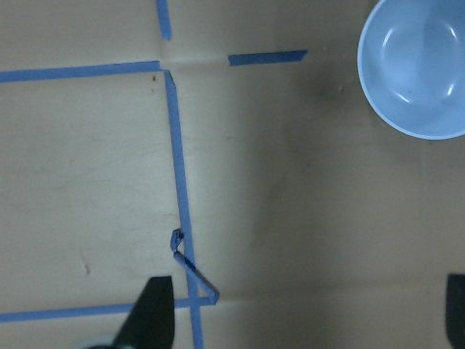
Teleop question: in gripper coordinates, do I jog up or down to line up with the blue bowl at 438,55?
up
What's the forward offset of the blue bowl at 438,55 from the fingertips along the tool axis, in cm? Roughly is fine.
about 26 cm
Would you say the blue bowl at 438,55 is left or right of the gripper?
right
